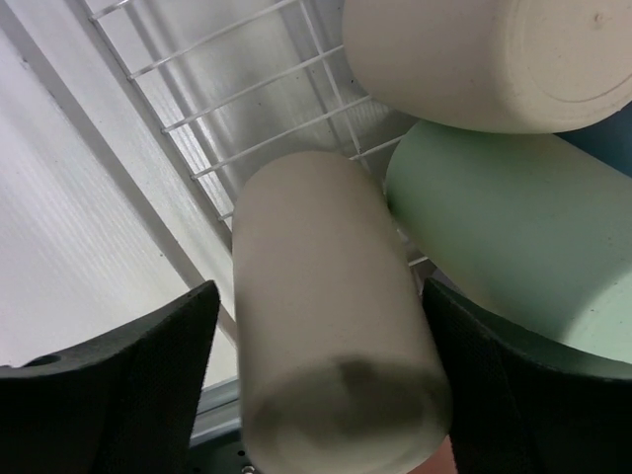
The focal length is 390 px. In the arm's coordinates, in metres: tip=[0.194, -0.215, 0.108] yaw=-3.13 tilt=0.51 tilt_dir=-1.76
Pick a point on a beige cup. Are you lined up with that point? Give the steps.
Beige cup: at (346, 392)
Spot straight below the gripper: (317, 287)
Offset right in the picture ≈ 0.002 m
Offset up in the picture ≈ 0.001 m
Picture right, in the arm's axes = (cos(yaw), sin(yaw)) = (cos(-3.13), sin(-3.13)) = (-1.000, -0.012)
Picture up, in the arm's axes = (-sin(yaw), cos(yaw)) = (0.012, -1.000)
Move = offset right · picture right + offset up · picture up = 0.002 · (-1.000, -0.012) + 0.001 · (0.012, -1.000) = (-0.002, -0.001) m
Target = tip + move = (0.194, -0.215) + (-0.002, -0.001) = (0.192, -0.216) m
Distance to move = √((-0.002)² + (-0.001)²) = 0.002 m
Lined up (within 0.02 m)? 0.002 < 0.02, so yes
